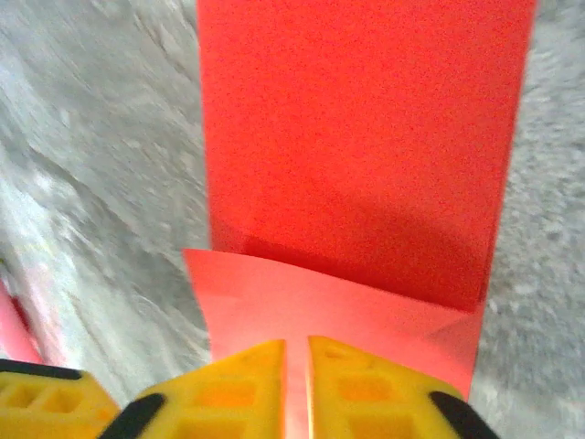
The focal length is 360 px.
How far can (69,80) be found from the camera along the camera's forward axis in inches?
7.96

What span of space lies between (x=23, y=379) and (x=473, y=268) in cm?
15.1

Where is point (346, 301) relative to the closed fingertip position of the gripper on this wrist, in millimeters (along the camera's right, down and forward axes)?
(15, -10, 17)

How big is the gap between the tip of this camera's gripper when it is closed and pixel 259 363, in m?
0.020

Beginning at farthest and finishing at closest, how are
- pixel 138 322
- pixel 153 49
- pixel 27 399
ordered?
pixel 138 322
pixel 153 49
pixel 27 399

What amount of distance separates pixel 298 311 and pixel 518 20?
0.100 metres

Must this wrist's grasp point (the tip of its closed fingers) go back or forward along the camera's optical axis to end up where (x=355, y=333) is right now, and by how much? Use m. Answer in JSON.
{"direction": "forward", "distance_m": 0.018}

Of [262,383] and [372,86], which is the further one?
[372,86]

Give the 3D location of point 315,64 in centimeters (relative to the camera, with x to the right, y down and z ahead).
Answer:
(0.6, -4.3, 9.9)

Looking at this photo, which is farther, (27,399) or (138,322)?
(138,322)

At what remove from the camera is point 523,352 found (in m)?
0.081

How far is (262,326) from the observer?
0.141 metres

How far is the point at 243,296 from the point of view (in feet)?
0.469

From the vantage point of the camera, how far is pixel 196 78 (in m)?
0.132

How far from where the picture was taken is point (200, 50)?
127 millimetres

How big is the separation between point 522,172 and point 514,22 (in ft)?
0.096

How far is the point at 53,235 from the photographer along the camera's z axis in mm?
287

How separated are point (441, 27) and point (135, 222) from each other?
0.547 ft

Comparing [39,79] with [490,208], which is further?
[39,79]

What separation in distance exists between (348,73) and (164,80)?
3.39 inches

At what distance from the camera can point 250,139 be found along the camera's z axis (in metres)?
0.121

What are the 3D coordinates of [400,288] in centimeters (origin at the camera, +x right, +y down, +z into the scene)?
(2.9, 1.9, 9.8)

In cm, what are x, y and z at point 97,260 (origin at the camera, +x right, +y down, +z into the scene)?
(-13.1, 2.7, 23.6)

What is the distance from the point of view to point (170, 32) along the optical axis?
0.444ft

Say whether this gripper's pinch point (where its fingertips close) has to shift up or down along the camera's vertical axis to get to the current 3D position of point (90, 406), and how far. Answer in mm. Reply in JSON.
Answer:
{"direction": "down", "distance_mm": 28}

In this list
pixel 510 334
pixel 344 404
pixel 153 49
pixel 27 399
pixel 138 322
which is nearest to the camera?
pixel 344 404

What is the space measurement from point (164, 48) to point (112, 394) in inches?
10.58
